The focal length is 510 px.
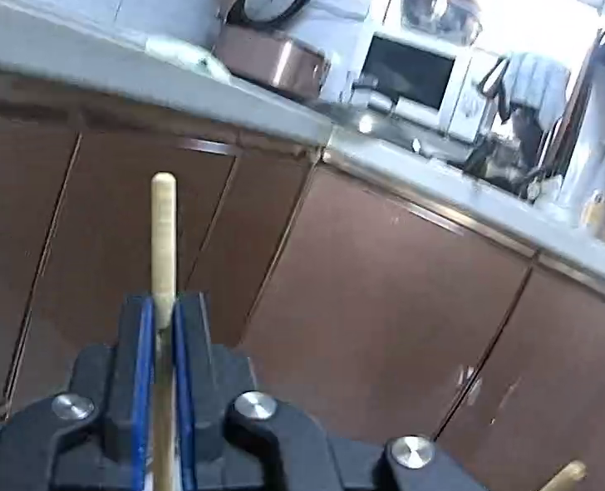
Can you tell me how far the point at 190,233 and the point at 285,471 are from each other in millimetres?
593

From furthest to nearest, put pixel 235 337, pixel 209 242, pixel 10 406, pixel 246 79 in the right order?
pixel 246 79 → pixel 235 337 → pixel 209 242 → pixel 10 406

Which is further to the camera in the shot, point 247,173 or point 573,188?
point 573,188

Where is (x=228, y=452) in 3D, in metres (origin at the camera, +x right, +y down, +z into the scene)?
(-0.010, 0.034, 0.078)

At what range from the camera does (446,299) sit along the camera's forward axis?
34.95 inches

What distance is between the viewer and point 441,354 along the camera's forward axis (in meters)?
0.898

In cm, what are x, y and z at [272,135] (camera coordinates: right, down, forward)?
(-4.1, -15.9, 72.5)

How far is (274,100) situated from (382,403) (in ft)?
1.967

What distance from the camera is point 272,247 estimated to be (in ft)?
3.106

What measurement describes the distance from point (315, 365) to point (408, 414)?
21.0 centimetres

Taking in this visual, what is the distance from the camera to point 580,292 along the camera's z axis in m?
0.806

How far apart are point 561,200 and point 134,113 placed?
124.9 centimetres

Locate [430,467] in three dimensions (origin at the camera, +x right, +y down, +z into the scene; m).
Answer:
(0.022, 0.035, 0.073)

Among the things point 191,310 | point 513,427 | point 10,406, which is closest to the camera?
point 191,310

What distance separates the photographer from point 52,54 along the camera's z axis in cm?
30.9

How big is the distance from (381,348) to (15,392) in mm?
648

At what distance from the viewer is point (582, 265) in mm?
802

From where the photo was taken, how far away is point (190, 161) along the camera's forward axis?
561mm

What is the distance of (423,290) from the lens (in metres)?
0.901

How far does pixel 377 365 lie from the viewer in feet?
3.084

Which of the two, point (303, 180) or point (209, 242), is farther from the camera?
point (303, 180)

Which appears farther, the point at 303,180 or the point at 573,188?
the point at 573,188

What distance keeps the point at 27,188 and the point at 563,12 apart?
1.561 meters
